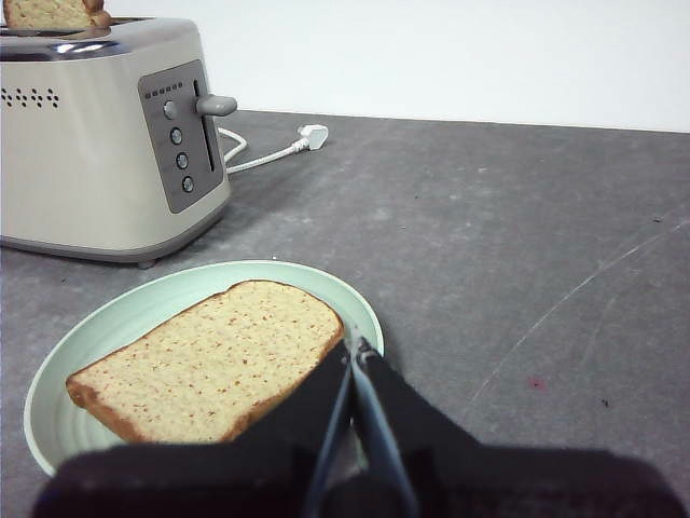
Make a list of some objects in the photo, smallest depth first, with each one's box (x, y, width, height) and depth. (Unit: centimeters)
light green plate: [24, 261, 360, 214], 25.5 cm
bread slice: [66, 280, 278, 162], 28.2 cm
beige toaster: [0, 18, 236, 245], 35.7 cm
white power plug: [219, 124, 110, 51], 65.7 cm

